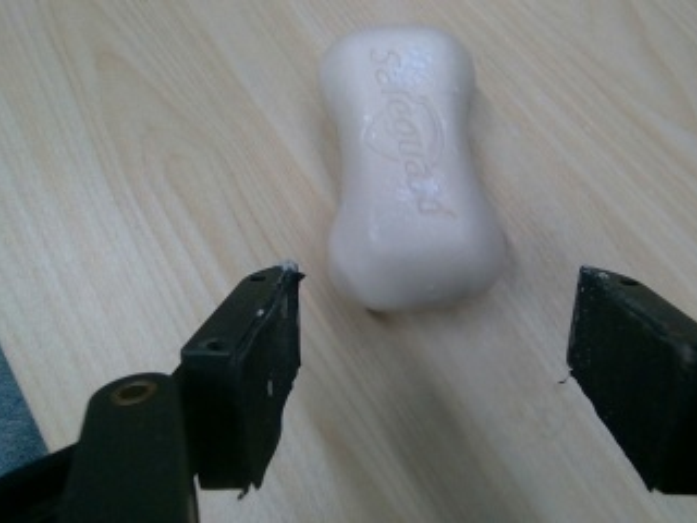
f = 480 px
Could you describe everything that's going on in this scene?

A pale, waisted bar of soap with lettering pressed into its top lies on a light wood-grain surface. Two dark gripper jaws reach in from the lower left and right, with the soap just beyond the gap between them. A bit of blue shows at the lower left edge.

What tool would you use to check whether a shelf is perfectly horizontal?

A spirit level

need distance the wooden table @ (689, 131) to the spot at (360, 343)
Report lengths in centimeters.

14.7

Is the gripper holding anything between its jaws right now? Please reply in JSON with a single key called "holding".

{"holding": "no"}

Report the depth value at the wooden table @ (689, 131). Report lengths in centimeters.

16.8

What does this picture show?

It shows a pale bar of soap on a light wood-grain surface, with the dark jaws of a gripper open in front of it.

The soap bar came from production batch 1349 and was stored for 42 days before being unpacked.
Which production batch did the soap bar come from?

The soap bar came from production batch 1349.

